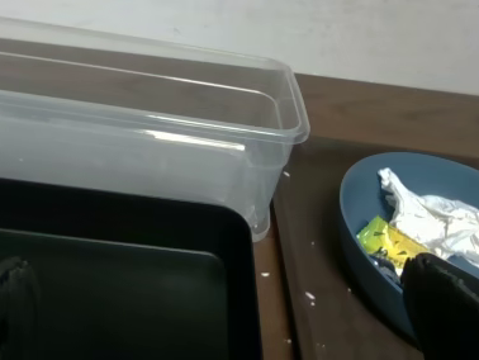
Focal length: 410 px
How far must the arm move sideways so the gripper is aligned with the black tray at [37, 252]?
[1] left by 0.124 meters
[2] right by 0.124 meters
[1]

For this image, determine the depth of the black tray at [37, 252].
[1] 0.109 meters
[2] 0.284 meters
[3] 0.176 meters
[2]

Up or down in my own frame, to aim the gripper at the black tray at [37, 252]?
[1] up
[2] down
[2]

